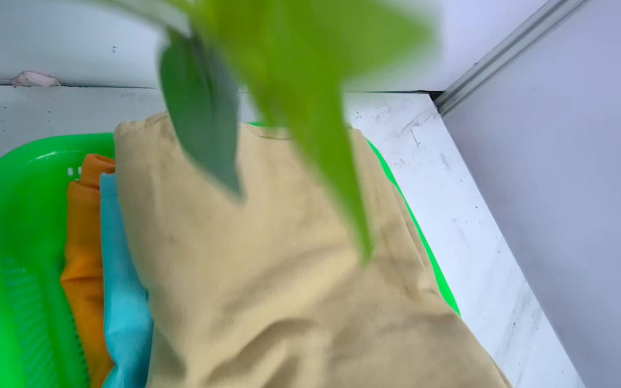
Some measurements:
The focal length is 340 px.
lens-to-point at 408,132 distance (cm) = 63.7
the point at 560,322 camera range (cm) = 67.4
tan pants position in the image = 274,329
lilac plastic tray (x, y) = not visible
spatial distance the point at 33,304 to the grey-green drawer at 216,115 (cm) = no grey-green drawer in this image
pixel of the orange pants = 83,276
